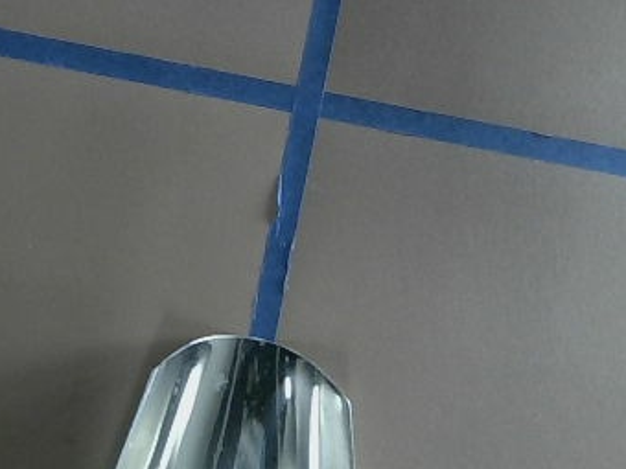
Prompt: distance from camera to point <247, 21>?
Response: About 0.310 metres from the camera.

Prompt: Depth reading at point <43, 366>?
Response: The depth is 0.303 metres.

Prompt: Estimate the distance between the camera and point <159, 107>.
Response: I'd say 0.307 metres.

Prompt: Tell me the distance from the viewpoint to point <155, 355>.
Response: 0.309 metres.

Prompt: What's the range from the camera to point <580, 212>?
Response: It's about 0.326 metres away.

